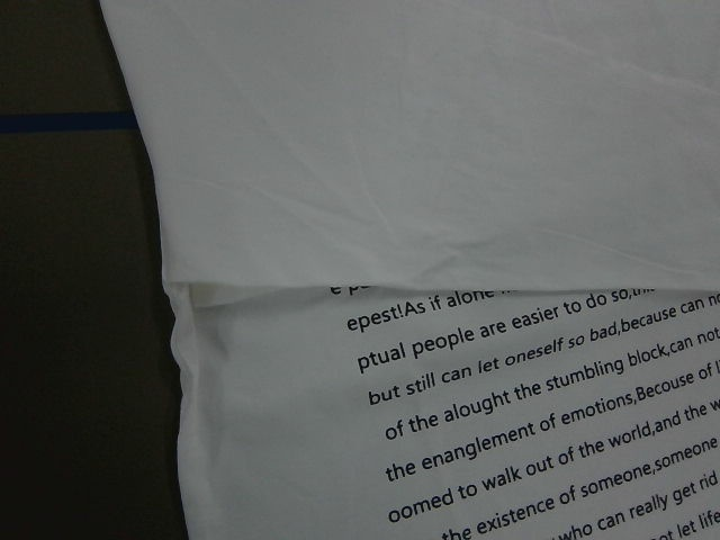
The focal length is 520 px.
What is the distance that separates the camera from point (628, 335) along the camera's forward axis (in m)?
0.31

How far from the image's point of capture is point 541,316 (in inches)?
11.78

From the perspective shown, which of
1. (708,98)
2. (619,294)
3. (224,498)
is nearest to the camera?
(224,498)

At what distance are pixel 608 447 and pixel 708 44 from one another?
0.27 meters

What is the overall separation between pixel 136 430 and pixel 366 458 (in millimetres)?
117

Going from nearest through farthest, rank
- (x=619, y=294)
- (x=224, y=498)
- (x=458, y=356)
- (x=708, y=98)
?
1. (x=224, y=498)
2. (x=458, y=356)
3. (x=619, y=294)
4. (x=708, y=98)

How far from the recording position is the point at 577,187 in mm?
312

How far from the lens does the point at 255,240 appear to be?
0.914 feet

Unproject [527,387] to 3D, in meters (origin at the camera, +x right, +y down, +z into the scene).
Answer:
(0.093, 0.064, 0.292)

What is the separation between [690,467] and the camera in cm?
30.3

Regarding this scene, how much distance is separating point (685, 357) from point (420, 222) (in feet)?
0.59

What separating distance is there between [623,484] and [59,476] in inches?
11.78

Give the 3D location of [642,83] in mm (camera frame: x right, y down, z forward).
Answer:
(178, -120, 329)

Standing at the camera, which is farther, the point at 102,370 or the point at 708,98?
the point at 708,98

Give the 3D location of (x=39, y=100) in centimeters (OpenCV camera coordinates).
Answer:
(-16.7, -9.0, 27.1)

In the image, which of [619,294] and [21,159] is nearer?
[21,159]

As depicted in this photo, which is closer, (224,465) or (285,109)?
(224,465)

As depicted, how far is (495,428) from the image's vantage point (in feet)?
0.94

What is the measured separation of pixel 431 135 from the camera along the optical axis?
30.1 centimetres

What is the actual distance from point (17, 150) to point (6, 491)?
6.65 inches

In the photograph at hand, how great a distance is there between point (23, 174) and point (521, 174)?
269 mm

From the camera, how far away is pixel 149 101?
27.8 cm

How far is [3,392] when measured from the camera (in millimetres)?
256
